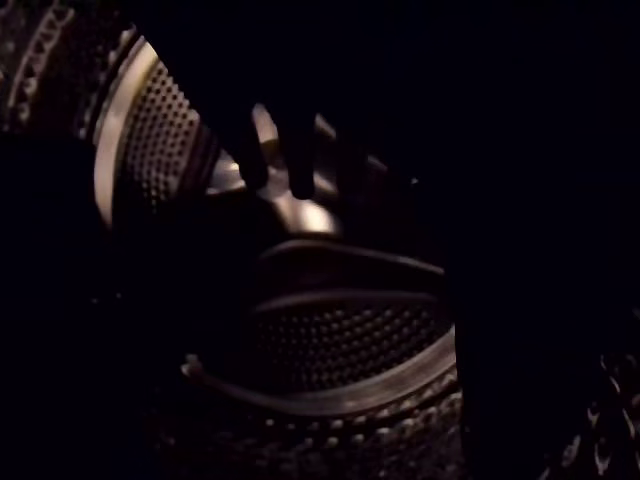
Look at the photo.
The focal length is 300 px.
How far do you reckon the spot at pixel (x=360, y=197) is from the spot at pixel (x=235, y=153)? (in meters)
about 0.092 metres
How far do you reckon the spot at pixel (x=238, y=159) is from the spot at pixel (x=294, y=190)? (in meters)
about 0.078 metres
How far do you reckon the spot at pixel (x=602, y=440) is from the spot at pixel (x=603, y=463)? (in meters)
about 0.013 metres
I want the one farther from the camera, the spot at pixel (x=360, y=197) or the spot at pixel (x=238, y=159).
the spot at pixel (x=360, y=197)
From the viewpoint of this shot, is the spot at pixel (x=235, y=153) under 0.24 metres away? Reply YES or NO.
YES
What's the camera-distance offset of the spot at pixel (x=301, y=203) beyond the spot at pixel (x=603, y=463)? (in meters)
about 0.129 metres
Depth of the spot at pixel (x=294, y=190) from the viewer? (in meters)
about 0.187 metres
